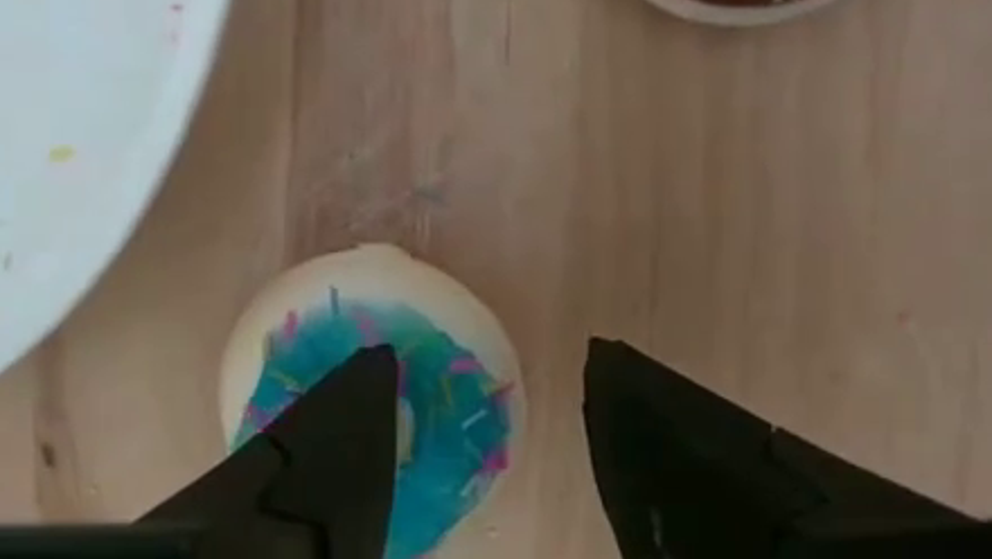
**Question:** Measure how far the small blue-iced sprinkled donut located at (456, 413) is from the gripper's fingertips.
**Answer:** Roughly 1.0 cm.

